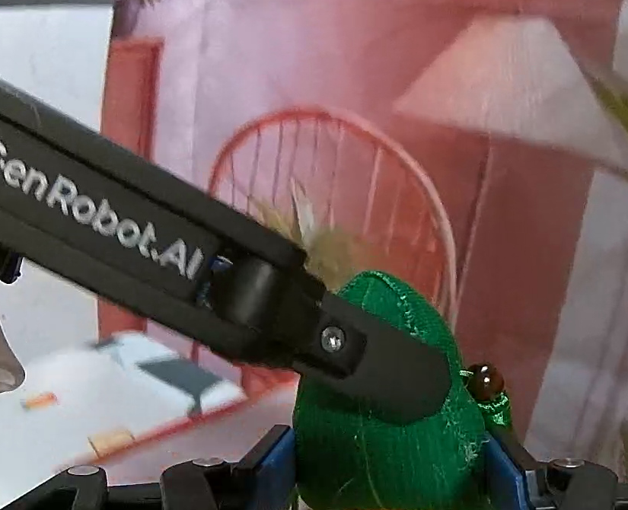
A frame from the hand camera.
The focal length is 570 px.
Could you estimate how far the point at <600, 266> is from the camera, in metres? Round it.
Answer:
Around 0.49 m.
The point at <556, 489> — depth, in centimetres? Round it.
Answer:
I'd say 9 cm.
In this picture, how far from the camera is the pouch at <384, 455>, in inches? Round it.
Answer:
The camera is 5 in from the pouch at <384, 455>.
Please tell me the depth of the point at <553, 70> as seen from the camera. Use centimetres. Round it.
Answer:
Roughly 49 cm.
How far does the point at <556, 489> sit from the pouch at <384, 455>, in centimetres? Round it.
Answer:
Roughly 5 cm.
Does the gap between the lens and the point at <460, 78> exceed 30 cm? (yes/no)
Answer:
Yes
